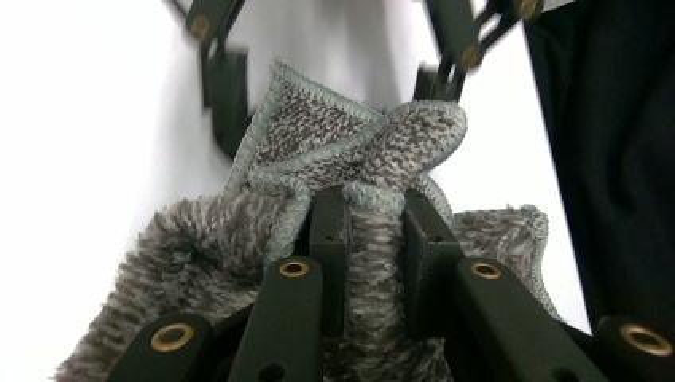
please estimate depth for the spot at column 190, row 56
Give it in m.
0.166 m

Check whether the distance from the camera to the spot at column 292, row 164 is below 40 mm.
No

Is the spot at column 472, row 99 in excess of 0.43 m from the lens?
No

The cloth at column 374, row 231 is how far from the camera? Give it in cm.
8.0 cm

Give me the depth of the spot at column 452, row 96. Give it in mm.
107 mm

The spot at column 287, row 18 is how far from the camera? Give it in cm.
17.5 cm

